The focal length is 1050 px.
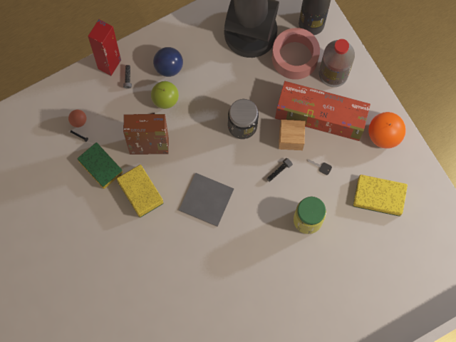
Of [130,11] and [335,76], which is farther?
[130,11]

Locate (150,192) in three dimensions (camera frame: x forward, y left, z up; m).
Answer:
(2.266, 0.166, -0.045)

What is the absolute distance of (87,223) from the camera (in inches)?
89.83

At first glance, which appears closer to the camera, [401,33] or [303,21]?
[303,21]

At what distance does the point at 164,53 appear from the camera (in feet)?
7.597

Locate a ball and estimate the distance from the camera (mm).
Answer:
(168, 61), 2312 mm

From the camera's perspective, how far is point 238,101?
2.254 meters

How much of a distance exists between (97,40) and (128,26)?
124.3cm

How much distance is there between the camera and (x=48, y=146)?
7.632 feet

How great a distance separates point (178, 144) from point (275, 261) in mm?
336

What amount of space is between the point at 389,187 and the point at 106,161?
24.27 inches

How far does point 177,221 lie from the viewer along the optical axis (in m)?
2.284

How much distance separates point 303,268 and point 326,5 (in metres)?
0.567

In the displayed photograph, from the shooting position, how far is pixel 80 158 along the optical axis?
2.294 meters

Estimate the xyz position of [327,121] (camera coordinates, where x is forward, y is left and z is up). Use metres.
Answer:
(2.270, -0.214, 0.107)

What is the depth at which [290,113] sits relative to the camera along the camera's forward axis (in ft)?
7.500

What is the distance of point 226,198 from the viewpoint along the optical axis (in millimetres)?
2294

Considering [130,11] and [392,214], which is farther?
[130,11]
